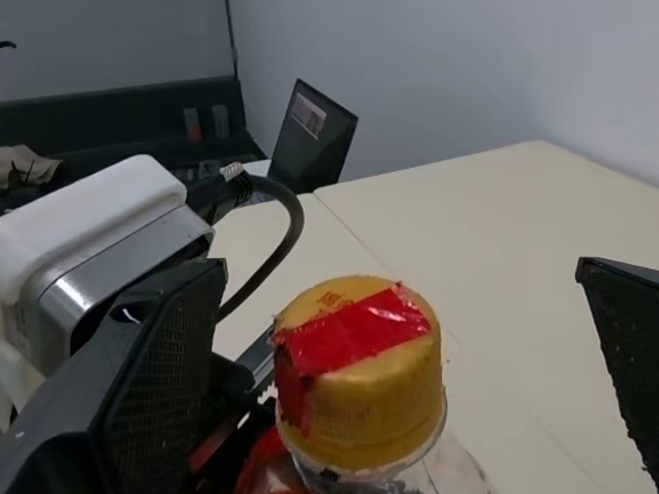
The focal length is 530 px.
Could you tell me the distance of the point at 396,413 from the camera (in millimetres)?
89

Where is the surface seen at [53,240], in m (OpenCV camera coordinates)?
(-0.057, -0.001, 0.111)

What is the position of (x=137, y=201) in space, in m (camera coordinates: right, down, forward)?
(-0.043, -0.010, 0.120)

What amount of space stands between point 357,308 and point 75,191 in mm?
71

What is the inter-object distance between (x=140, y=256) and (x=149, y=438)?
5.4 cm

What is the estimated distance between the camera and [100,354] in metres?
0.067

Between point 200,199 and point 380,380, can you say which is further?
point 200,199

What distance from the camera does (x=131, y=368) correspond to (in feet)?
0.217

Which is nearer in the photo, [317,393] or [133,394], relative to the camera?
[133,394]

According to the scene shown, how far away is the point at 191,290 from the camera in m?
0.086

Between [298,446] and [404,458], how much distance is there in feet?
0.061

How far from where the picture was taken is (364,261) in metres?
0.548

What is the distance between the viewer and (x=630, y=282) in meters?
0.084

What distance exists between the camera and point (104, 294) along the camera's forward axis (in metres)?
0.109

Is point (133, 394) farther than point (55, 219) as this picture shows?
No

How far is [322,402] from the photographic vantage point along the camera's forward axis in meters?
0.088

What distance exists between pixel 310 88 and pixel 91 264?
0.854 metres
